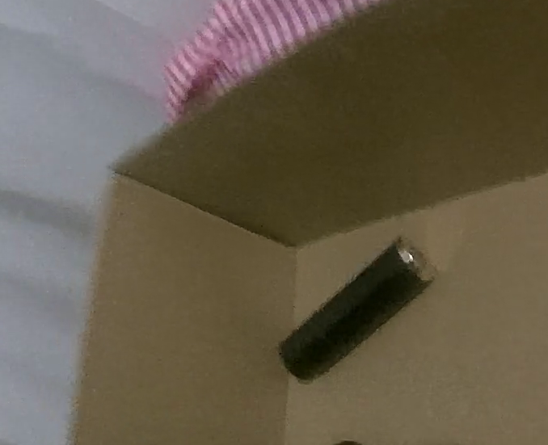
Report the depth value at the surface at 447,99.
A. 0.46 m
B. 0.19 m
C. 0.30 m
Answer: B. 0.19 m
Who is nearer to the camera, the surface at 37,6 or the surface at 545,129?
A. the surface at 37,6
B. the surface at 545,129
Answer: B. the surface at 545,129
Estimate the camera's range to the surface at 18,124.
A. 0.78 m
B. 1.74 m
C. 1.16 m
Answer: C. 1.16 m
